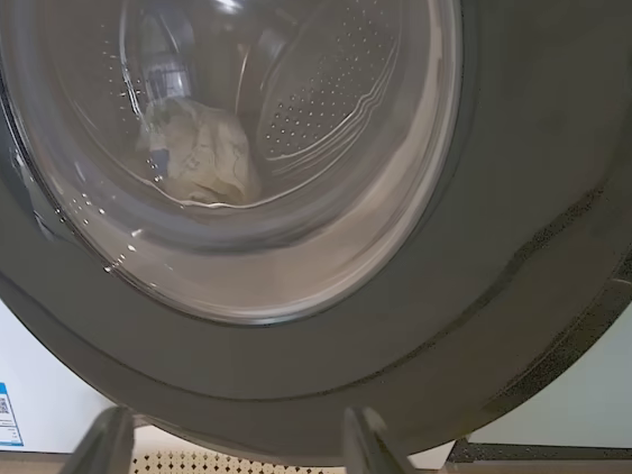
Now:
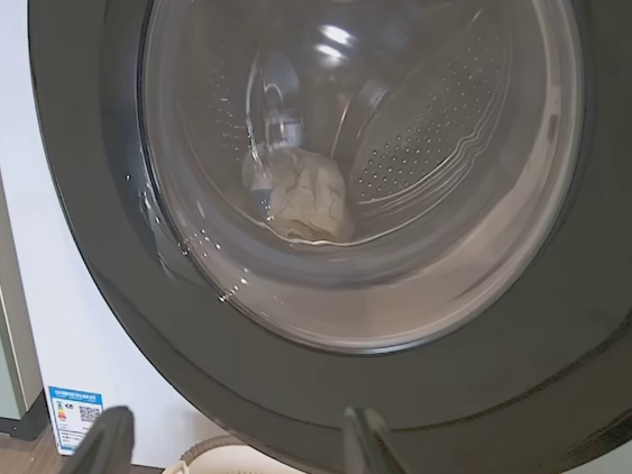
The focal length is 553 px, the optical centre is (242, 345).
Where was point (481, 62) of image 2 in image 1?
[370, 2]
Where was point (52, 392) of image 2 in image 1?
out of view
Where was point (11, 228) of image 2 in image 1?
out of view
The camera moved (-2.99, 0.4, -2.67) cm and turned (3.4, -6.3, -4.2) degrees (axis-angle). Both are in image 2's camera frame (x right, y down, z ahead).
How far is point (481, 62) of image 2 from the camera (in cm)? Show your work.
Same point in image 1: (370, 2)
Lens distortion: too large to triangulate
Depth ~ 40.3 cm
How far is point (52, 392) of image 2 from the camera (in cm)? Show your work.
Same point in image 1: out of view, so can't triangulate
Depth ~ 67.5 cm
